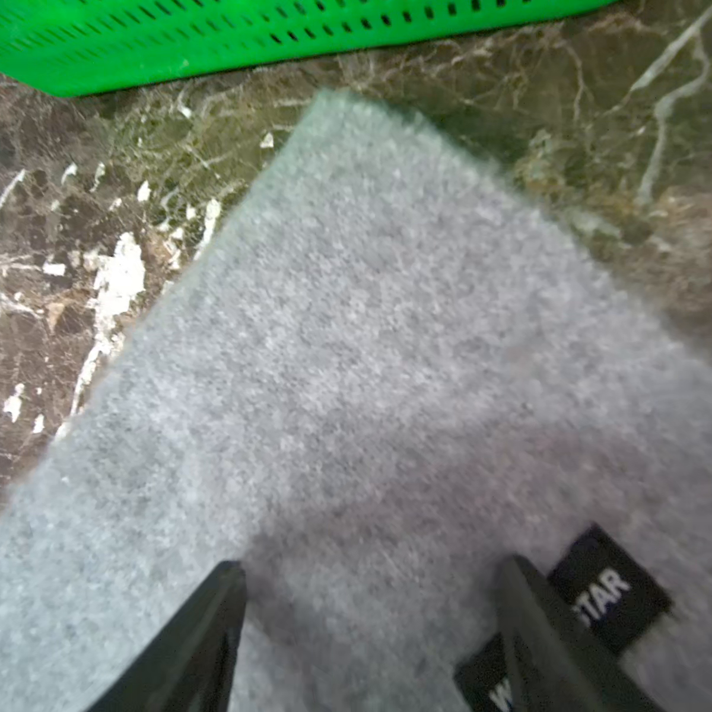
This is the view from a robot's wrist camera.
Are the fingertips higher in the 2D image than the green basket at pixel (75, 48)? no
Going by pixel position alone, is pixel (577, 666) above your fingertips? no
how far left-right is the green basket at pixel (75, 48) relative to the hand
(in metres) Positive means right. -0.123
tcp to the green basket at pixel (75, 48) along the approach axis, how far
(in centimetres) 13.9
